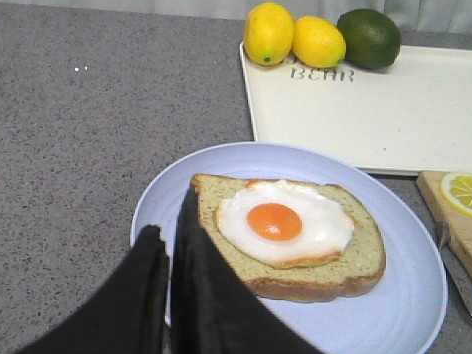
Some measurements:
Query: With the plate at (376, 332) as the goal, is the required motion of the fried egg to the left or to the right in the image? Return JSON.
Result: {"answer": "right"}
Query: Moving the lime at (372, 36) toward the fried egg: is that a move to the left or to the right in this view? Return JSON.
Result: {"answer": "left"}
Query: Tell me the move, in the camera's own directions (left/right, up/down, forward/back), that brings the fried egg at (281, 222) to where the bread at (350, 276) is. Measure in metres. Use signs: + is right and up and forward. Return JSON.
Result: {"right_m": 0.045, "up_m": -0.035, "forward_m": -0.016}
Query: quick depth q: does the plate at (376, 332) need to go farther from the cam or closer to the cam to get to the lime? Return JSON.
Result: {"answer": "farther"}
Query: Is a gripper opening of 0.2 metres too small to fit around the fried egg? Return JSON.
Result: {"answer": false}
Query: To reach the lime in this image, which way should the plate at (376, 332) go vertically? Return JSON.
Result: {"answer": "up"}
